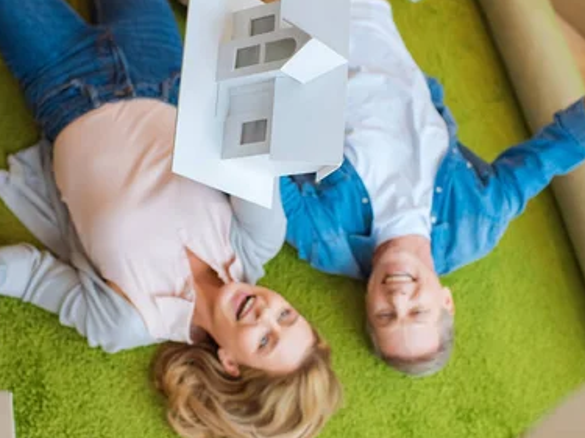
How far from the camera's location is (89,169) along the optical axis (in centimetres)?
125

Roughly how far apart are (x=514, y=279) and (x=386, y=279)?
0.42 meters

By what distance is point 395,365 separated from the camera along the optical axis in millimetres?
1421

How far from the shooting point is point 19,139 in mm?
1422

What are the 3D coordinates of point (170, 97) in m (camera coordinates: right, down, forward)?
(-0.19, -0.19, 1.34)

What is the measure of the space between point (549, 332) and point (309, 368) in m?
0.58

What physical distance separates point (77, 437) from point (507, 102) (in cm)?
110

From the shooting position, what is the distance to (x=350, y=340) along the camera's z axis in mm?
1518

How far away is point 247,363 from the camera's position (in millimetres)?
1284

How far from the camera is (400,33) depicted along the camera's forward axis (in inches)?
70.0

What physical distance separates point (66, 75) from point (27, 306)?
0.38 meters

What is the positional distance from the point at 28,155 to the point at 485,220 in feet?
2.58

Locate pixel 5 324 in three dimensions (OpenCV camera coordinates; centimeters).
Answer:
(-46, 17, 133)

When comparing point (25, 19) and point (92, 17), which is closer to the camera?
point (25, 19)

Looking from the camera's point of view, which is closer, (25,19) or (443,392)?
(25,19)

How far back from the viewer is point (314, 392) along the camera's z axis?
1290mm

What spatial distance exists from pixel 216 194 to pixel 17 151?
1.25 ft

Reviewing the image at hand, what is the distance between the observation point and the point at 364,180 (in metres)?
1.42

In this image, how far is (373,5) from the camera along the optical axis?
155 cm

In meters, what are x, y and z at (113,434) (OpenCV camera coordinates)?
(-0.29, 0.35, 1.34)

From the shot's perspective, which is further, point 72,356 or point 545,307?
point 545,307
